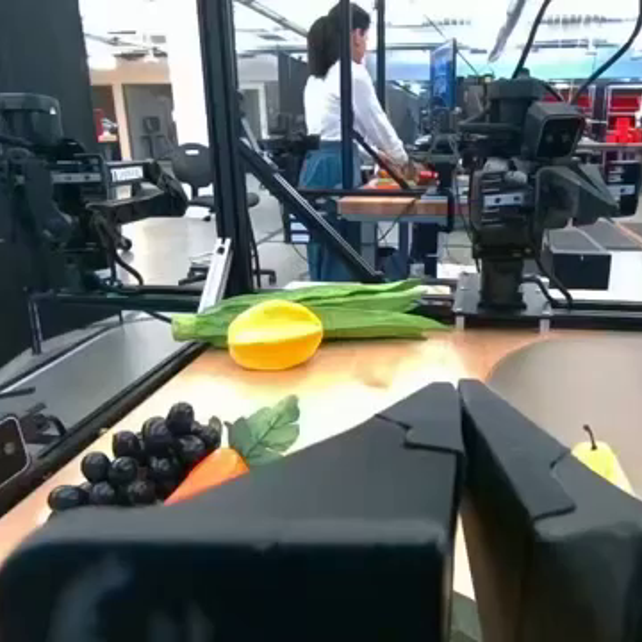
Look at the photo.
From the image, the width of the yellow fruit at (275, 330) is estimated at 0.100 m.
In the comparison between the yellow fruit at (275, 330) and the orange carrot, the closer to the camera is the orange carrot.
